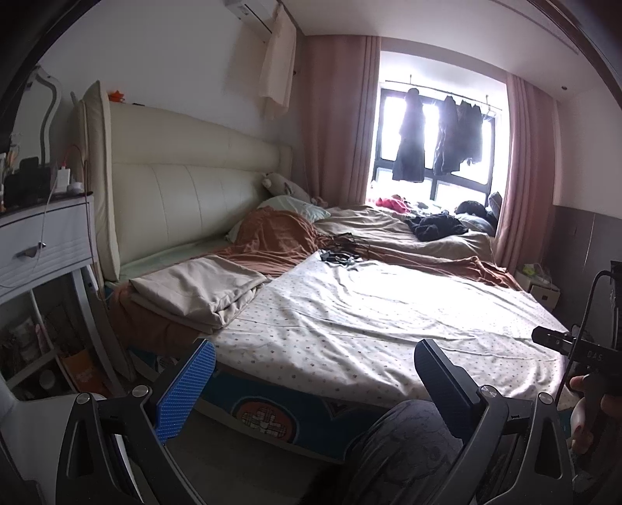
Of point (216, 416) and the rumpled brown blanket at pixel (280, 239), the more remote from the camera is the rumpled brown blanket at pixel (280, 239).
The distance of the folded beige cloth at pixel (194, 289) from the rail at pixel (438, 90) is about 290.4 cm.
Comparing the folded beige cloth at pixel (194, 289) with the rail at pixel (438, 90), the object at greater depth is the rail.
Measured from the camera, point (204, 203) is 103.9 cm away.
